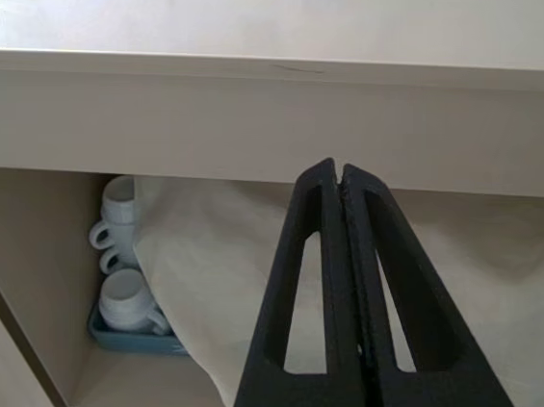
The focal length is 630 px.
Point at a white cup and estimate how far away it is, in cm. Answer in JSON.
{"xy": [132, 315], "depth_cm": 76.5}
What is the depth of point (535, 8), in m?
0.40
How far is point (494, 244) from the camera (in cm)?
64.4
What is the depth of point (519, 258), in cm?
63.7
